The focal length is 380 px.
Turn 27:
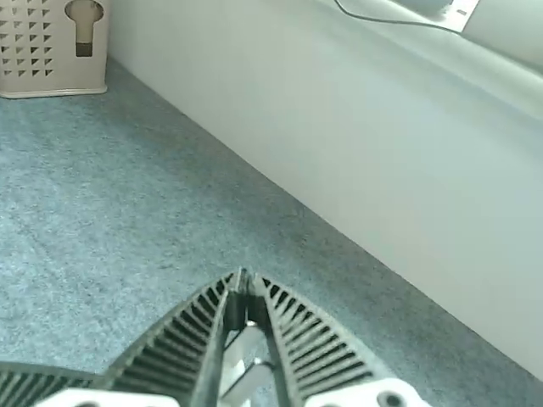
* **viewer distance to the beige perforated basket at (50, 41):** 66.2 cm.
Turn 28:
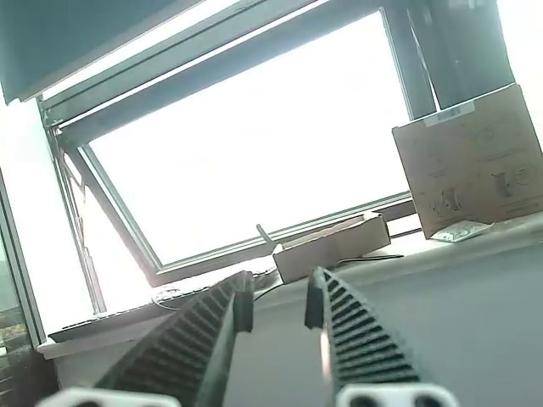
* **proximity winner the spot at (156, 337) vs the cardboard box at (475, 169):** The spot at (156, 337).
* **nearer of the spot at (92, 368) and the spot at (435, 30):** The spot at (435, 30).
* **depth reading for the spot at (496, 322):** 54.2 cm.
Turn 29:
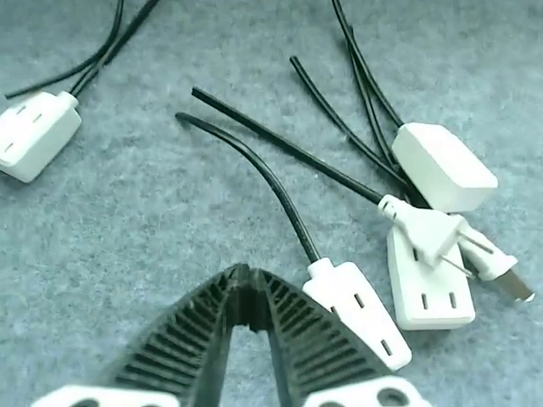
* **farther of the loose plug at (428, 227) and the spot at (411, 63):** The spot at (411, 63).
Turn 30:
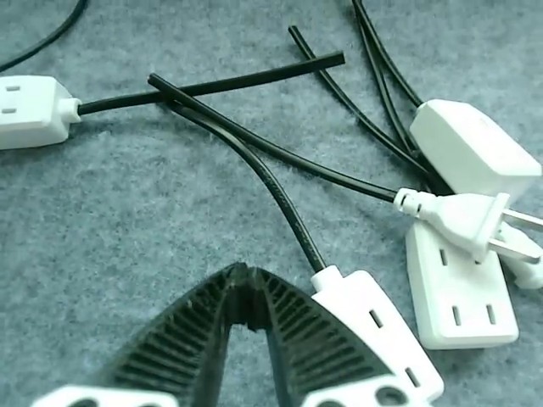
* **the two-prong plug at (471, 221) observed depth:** 13.8 cm.
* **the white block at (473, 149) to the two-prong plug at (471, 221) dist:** 3.1 cm.
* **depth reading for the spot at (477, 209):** 14.2 cm.
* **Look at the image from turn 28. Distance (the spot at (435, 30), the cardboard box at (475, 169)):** 27.4 cm.
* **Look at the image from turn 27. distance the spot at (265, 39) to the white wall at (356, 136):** 21.7 cm.
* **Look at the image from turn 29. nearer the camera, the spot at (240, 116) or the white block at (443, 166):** The white block at (443, 166).
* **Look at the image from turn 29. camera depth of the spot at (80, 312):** 19.2 cm.
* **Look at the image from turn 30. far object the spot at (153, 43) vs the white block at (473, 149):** The spot at (153, 43).
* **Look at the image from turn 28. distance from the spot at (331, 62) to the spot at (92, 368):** 82.5 cm.
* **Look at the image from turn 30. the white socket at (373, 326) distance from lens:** 13.9 cm.
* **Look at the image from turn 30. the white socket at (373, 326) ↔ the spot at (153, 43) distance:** 18.6 cm.
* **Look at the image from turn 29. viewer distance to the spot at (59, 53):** 25.6 cm.
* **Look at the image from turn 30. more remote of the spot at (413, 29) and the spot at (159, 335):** The spot at (413, 29).
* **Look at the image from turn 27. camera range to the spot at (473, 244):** 55.0 cm.
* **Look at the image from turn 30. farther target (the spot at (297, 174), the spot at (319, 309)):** The spot at (297, 174).
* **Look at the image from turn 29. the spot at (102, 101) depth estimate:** 24.0 cm.
